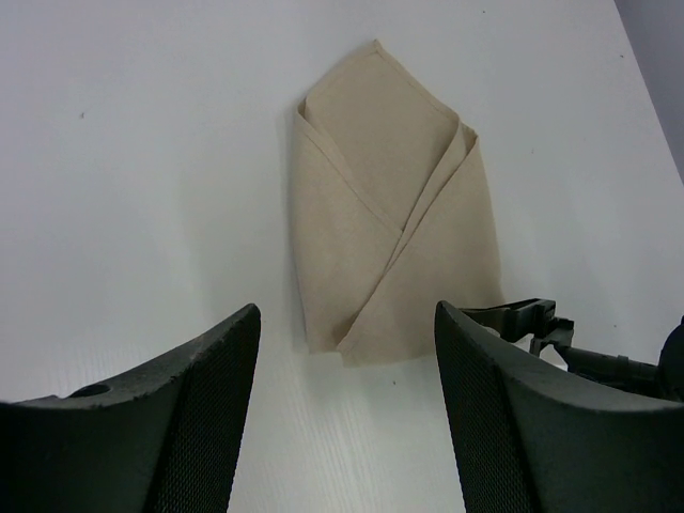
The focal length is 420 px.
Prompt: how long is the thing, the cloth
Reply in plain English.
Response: I make the cloth about 34.0 cm.

